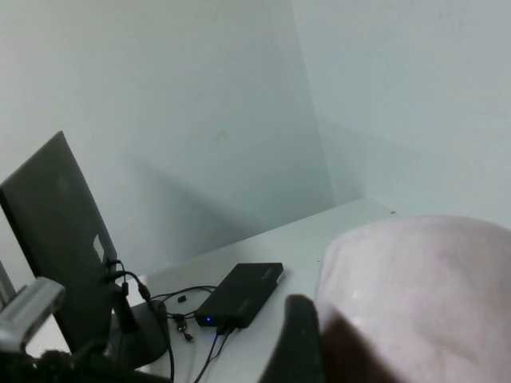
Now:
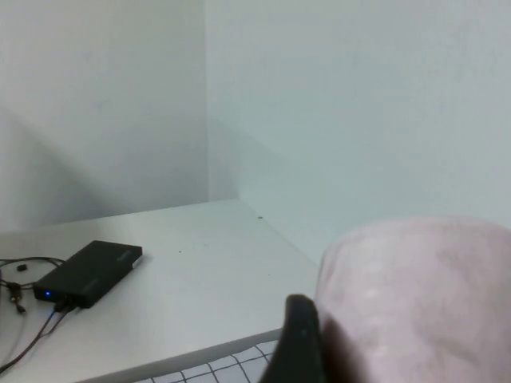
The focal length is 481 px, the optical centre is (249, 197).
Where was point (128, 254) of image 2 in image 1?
[270, 272]
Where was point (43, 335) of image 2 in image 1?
[212, 358]
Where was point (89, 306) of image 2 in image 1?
[247, 326]
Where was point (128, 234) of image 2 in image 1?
[266, 252]
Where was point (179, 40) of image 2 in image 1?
[275, 59]
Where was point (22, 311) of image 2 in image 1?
[190, 339]
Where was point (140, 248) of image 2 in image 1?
[280, 264]
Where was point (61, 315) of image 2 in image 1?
[223, 337]
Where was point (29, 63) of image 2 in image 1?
[151, 117]
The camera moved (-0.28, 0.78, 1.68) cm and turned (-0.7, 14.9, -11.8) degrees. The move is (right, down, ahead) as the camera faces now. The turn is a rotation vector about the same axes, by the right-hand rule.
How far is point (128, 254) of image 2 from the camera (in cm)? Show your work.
In image 1: (270, 272)
Lens distortion: small
Without the rotation = (270, 272) rotated by (0.7, -14.9, 11.8) degrees = (128, 258)
Shift in y = 258 - 254 = 4 px, too small to triangulate
Estimated depth ≈ 84.0 cm
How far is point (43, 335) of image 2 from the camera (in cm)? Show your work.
In image 1: (212, 358)
Lens distortion: small
Without the rotation = (212, 358) rotated by (0.7, -14.9, 11.8) degrees = (47, 337)
Shift in x = 47 - 43 = 4 px, too small to triangulate
Estimated depth ≈ 70.1 cm
